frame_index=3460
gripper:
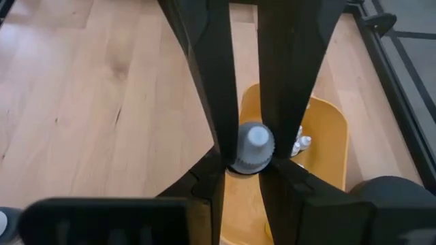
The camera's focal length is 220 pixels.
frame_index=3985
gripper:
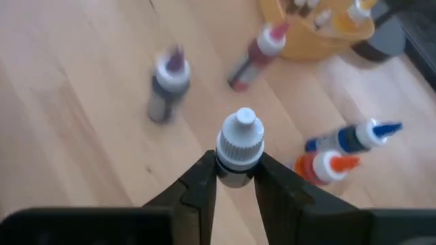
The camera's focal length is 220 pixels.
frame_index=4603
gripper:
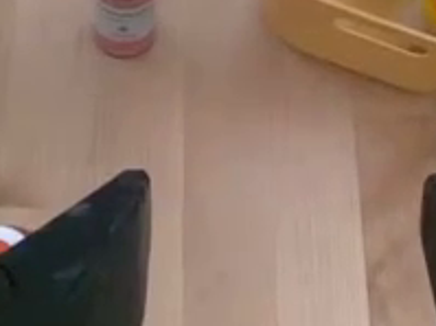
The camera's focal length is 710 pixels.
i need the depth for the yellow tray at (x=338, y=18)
around 34 cm
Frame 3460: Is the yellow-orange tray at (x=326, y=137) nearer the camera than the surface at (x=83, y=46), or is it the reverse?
the yellow-orange tray at (x=326, y=137)
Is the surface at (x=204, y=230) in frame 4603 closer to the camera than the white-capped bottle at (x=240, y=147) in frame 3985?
no
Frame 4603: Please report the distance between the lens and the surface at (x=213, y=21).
around 40 cm
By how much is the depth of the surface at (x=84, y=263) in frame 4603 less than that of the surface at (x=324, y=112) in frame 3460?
23 cm
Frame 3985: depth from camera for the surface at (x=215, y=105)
around 29 cm
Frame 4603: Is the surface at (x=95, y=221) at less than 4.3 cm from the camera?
no
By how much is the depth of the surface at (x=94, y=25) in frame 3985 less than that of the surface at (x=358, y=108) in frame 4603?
12 cm
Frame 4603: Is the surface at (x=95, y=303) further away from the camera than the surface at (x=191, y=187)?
no
